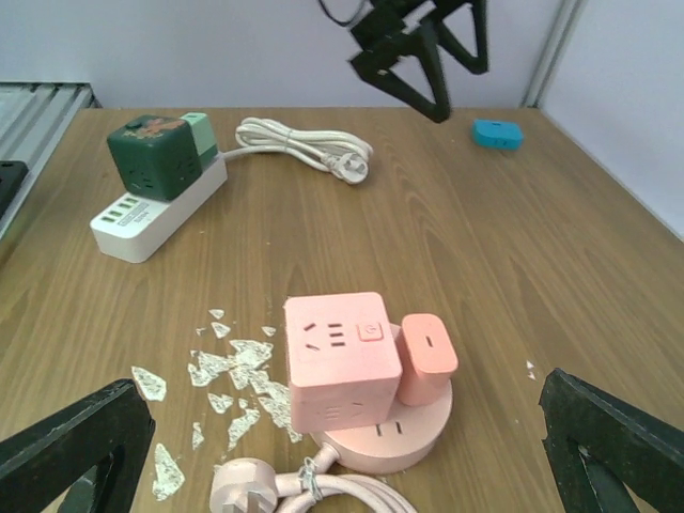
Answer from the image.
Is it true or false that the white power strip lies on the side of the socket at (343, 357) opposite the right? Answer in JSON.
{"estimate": "true"}
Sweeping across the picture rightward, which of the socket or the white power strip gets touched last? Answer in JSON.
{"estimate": "the socket"}
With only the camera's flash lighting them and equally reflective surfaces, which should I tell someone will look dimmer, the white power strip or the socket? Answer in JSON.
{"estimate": "the white power strip"}
